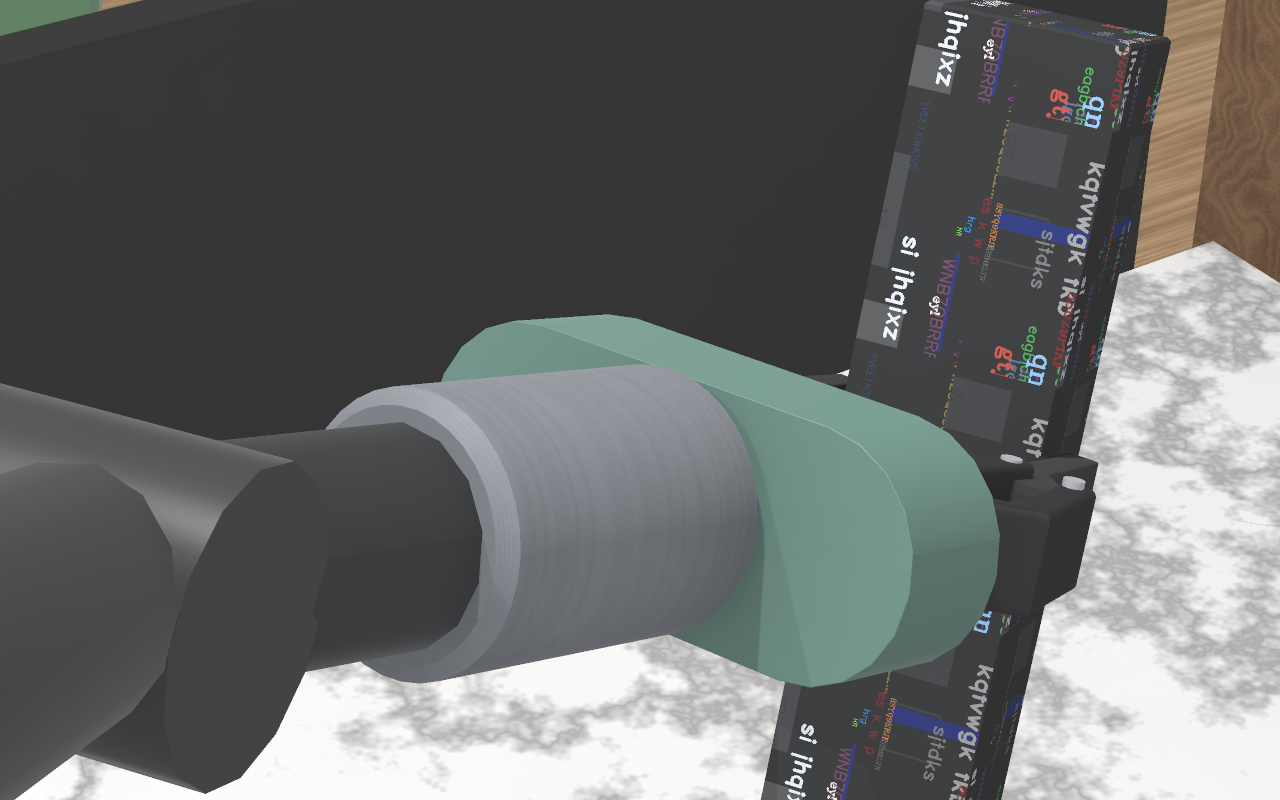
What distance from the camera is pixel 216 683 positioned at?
0.472m

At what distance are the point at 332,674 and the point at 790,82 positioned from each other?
32.6cm

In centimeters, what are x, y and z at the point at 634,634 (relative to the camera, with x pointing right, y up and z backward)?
(-0.1, -4.3, -57.5)

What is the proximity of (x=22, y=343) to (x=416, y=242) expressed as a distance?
0.527 feet

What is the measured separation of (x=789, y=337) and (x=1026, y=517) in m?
0.729

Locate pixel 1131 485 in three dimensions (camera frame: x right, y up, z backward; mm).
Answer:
(187, -33, -1195)

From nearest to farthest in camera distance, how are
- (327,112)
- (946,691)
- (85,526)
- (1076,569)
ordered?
1. (85,526)
2. (1076,569)
3. (946,691)
4. (327,112)

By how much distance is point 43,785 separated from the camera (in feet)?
3.394

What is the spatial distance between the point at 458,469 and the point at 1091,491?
0.154m

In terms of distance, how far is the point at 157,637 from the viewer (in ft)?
1.447

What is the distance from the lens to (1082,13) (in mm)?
1335

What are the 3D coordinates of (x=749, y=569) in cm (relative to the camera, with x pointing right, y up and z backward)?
(2.1, -3.2, -58.8)

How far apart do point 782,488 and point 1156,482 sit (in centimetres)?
63.8

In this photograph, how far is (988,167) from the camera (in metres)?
0.653

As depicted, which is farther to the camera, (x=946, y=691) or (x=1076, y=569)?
(x=946, y=691)

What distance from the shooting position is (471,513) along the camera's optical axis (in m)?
0.529

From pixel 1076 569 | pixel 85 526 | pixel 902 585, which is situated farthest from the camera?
pixel 1076 569

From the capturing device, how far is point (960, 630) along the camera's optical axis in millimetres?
590

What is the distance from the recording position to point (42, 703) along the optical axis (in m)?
0.370

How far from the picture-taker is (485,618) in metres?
0.531

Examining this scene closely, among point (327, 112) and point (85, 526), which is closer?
point (85, 526)

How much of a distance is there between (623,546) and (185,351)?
622 millimetres

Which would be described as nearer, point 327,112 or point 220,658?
point 220,658
